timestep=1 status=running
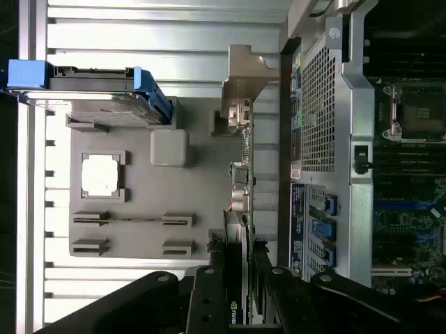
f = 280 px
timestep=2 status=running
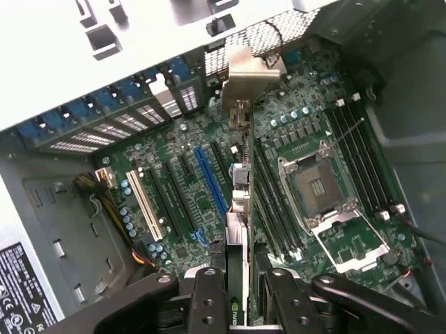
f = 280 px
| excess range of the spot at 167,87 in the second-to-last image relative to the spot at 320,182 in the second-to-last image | 11 centimeters |
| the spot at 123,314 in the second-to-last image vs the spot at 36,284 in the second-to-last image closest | the spot at 123,314 in the second-to-last image |
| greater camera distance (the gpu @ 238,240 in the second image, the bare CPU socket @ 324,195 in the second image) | the bare CPU socket |
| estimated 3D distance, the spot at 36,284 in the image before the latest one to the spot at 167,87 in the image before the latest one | 31 centimeters |
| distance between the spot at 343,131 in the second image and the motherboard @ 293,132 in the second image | 6 centimeters |
